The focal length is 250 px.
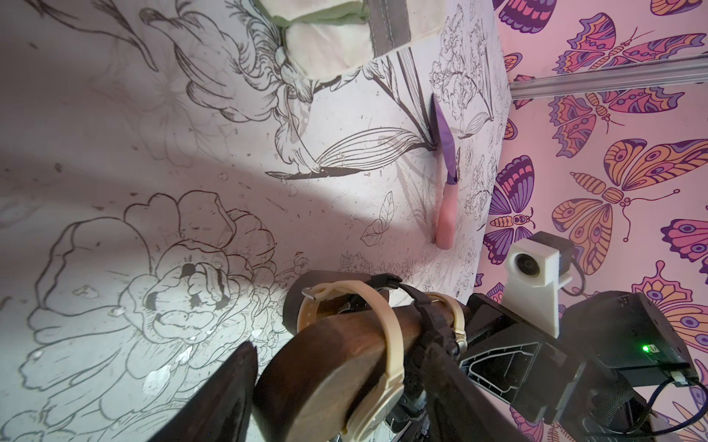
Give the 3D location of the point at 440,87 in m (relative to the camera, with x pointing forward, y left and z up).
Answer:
(0.326, -0.128, 0.159)

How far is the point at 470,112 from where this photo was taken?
17.25 inches

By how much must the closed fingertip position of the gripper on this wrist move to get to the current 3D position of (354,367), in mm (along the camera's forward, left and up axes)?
(6, -5, -7)

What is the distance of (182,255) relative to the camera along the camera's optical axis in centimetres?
12.5

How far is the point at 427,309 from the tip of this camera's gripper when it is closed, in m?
0.081

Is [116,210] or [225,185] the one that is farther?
[225,185]

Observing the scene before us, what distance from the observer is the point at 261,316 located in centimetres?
16.7

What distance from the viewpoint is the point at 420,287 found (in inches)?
15.07

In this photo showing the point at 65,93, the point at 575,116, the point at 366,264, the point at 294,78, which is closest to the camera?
the point at 65,93

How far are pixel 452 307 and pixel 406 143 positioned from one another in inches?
6.55

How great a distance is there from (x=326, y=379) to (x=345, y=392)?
1.8 cm

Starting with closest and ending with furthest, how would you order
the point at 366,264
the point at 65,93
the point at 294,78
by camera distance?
the point at 65,93 < the point at 294,78 < the point at 366,264

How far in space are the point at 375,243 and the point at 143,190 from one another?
20.1 centimetres

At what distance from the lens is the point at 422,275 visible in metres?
0.382

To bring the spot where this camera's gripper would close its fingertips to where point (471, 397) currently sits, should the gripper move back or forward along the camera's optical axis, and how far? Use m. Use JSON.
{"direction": "back", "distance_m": 0.028}

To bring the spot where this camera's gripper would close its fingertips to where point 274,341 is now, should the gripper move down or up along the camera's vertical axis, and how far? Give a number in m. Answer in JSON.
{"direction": "down", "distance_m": 0.034}

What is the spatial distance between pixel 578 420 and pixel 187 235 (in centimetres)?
39.3

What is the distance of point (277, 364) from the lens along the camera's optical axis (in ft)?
0.306

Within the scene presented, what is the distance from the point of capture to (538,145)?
2.234 feet

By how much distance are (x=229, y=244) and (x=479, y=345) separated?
21.6 cm

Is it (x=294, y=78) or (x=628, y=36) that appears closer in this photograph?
(x=294, y=78)

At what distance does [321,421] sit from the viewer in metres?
0.097

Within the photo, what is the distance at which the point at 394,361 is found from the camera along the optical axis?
0.115 m

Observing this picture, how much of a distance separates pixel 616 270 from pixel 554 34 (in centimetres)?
50.8

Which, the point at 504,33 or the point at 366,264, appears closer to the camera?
the point at 366,264

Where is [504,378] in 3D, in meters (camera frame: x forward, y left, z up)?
(0.225, -0.148, -0.138)

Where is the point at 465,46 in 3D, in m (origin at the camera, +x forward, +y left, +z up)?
(0.371, -0.184, 0.240)
